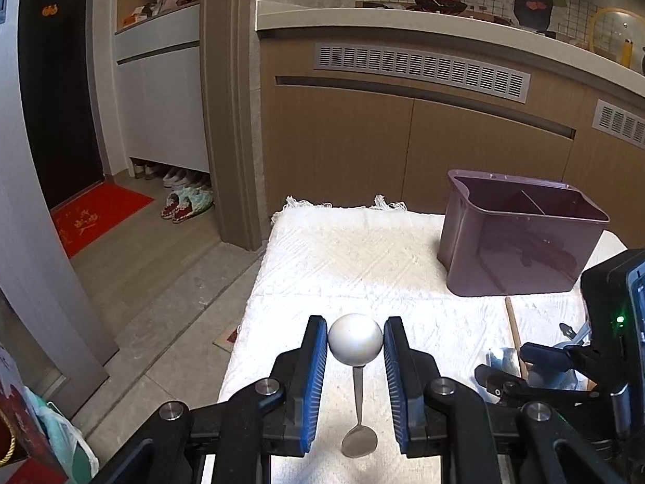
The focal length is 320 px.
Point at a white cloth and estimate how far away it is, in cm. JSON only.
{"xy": [330, 263], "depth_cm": 35.6}
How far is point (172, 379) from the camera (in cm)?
70.4
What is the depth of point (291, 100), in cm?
91.7
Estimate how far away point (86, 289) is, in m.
0.901
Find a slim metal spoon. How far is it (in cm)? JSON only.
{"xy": [359, 442], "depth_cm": 19.4}
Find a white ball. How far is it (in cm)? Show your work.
Position in the image: (356, 338)
Edge pixels: (355, 313), (355, 366)
Size in the image = 366 − 313 = 53 px
Physical size ≈ 1.9 cm
Distance from the camera = focal length × physical size ÷ size in the image = 320 × 1.9 ÷ 53 = 11.5 cm
